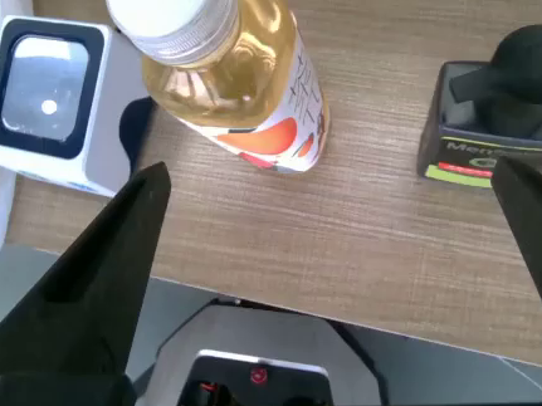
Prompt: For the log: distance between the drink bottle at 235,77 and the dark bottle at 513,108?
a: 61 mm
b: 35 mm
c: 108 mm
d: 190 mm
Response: c

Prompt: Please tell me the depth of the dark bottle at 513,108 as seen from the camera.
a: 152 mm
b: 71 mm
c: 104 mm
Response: a

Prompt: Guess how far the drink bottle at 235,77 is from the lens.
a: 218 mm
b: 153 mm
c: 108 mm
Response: b

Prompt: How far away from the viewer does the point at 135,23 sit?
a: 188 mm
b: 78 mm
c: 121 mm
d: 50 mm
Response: c

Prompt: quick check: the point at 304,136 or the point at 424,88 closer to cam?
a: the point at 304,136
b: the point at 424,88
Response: a

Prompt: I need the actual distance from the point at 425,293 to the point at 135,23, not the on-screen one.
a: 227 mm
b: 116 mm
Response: a

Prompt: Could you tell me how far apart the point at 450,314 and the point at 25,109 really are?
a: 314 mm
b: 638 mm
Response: a

